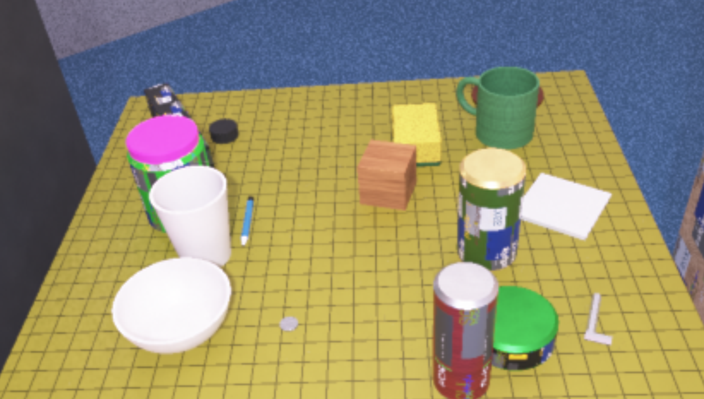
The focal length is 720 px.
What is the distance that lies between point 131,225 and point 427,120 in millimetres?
401

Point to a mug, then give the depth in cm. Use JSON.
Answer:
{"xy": [502, 113], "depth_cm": 92.5}

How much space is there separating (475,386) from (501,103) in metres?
0.407

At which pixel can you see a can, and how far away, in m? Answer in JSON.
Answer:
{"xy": [523, 329], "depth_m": 0.674}

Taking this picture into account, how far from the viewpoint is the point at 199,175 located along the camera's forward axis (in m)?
0.811

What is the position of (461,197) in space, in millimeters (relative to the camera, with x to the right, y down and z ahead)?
(113, -1, 746)

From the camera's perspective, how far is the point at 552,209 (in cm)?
84.9

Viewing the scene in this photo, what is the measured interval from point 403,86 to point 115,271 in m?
0.513

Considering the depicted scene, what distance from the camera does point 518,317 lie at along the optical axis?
68.6 cm

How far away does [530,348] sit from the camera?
659mm

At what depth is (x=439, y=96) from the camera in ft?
3.519

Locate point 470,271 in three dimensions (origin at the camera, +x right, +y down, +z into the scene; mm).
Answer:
(99, 60, 600)

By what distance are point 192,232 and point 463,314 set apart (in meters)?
0.325

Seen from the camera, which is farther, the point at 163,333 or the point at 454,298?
the point at 163,333

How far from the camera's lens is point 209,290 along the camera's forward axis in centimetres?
76.7

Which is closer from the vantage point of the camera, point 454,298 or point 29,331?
point 454,298

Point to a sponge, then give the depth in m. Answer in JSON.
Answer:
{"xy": [418, 131], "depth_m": 0.934}

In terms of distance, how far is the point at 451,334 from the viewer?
599 millimetres

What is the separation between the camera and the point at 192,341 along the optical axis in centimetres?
68.8
